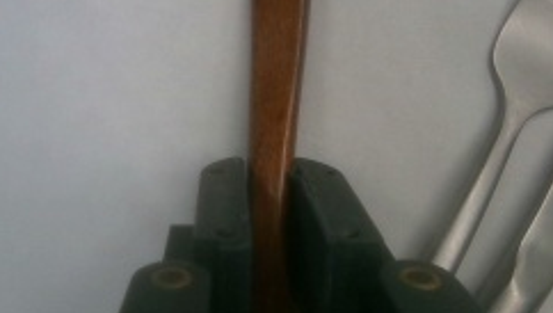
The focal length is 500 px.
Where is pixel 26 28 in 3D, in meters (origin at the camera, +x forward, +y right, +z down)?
(0.113, -0.060, -0.031)

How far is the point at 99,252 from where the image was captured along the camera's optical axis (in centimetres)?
10.8

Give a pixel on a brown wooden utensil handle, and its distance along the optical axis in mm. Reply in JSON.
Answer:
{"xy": [277, 26], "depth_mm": 95}

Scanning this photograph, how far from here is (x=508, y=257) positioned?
4.49 inches

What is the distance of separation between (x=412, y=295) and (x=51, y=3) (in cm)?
10.2

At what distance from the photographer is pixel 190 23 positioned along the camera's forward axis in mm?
117

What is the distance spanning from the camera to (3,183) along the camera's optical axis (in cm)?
10.7

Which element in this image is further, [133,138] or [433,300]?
[133,138]

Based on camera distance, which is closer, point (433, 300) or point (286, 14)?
point (433, 300)

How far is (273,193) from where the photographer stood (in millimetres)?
91

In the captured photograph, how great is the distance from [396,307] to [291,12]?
0.187 ft

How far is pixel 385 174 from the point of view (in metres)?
0.116

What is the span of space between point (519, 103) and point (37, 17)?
0.115 m

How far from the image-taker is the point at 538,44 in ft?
0.411

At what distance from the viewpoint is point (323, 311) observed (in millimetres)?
74

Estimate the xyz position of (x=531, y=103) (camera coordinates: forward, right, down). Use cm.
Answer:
(12.2, 5.8, -1.2)

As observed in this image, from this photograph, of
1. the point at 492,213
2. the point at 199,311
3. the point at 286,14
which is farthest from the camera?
the point at 492,213
